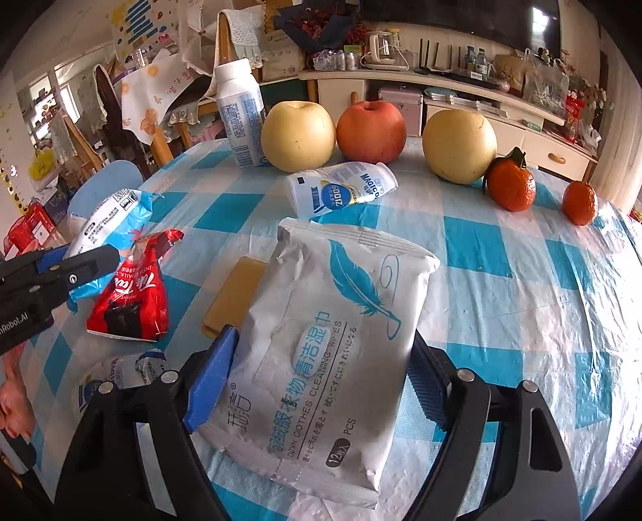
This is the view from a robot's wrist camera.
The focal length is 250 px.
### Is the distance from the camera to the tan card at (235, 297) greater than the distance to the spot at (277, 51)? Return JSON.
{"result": false}

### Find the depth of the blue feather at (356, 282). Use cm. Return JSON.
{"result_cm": 10.7}

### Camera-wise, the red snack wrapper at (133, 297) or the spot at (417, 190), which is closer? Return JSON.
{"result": "red snack wrapper at (133, 297)"}

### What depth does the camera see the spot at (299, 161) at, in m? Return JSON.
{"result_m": 0.227}

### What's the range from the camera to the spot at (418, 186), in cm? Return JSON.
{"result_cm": 21.3}

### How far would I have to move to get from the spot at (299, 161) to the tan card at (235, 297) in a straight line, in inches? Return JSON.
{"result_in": 5.8}

